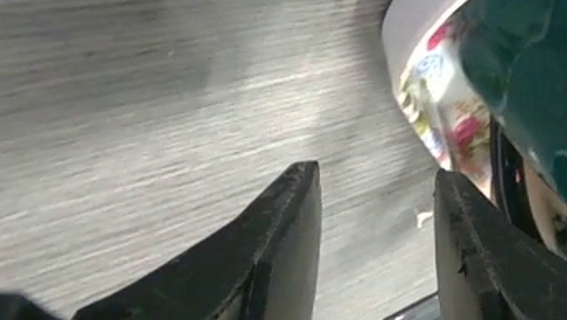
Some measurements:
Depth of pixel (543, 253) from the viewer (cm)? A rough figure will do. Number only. 9
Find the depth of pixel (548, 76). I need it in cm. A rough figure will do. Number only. 15
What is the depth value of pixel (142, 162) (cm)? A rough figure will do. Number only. 16
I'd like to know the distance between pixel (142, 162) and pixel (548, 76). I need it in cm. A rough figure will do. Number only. 9
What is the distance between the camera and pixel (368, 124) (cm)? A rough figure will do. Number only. 20
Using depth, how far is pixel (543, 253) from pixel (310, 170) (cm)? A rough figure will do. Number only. 6
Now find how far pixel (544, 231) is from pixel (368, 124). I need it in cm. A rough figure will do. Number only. 6
